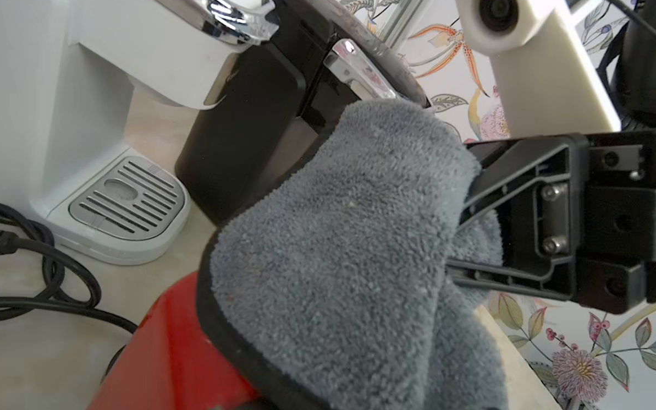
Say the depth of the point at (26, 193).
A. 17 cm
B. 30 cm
B
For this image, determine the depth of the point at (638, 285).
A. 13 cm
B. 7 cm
A
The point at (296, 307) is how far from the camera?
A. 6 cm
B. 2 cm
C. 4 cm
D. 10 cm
D
